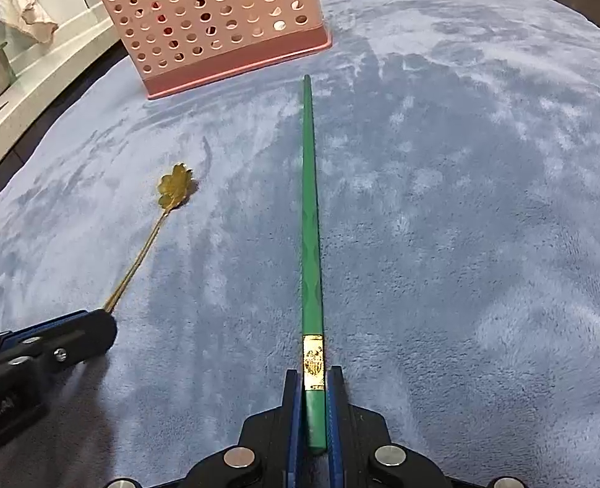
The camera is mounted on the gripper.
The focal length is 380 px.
The estimated depth of the basket near column 214, row 14 from the camera is 11.0 in.
From the lens, point column 335, row 152 is about 7.8 in away.
Of point column 72, row 431 and point column 36, row 130, the one nearer the lens is point column 72, row 431.
Of point column 550, row 354 and point column 297, row 304, the camera is closer to point column 550, row 354.
Point column 93, row 10 appears at a camera distance of 28.6 in.
